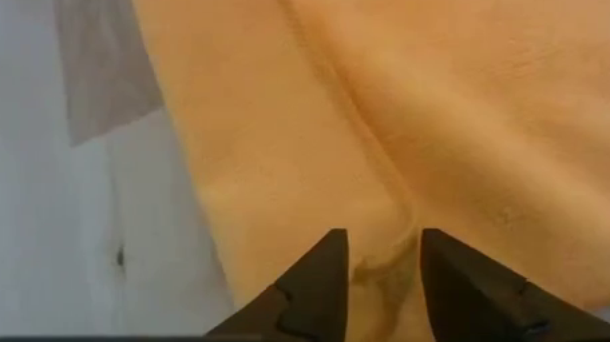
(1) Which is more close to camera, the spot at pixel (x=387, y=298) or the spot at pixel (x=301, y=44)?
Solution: The spot at pixel (x=387, y=298).
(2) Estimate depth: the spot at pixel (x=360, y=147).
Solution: 5.2 in.
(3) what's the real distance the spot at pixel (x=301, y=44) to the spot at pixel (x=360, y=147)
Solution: 1.8 in.
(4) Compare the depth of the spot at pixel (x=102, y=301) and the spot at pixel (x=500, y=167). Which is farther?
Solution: The spot at pixel (x=102, y=301).
